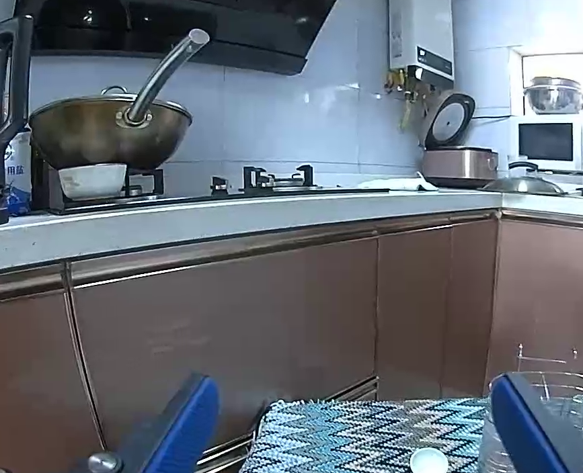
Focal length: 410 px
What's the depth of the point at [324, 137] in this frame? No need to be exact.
The camera sees the point at [324, 137] at a depth of 145 centimetres.
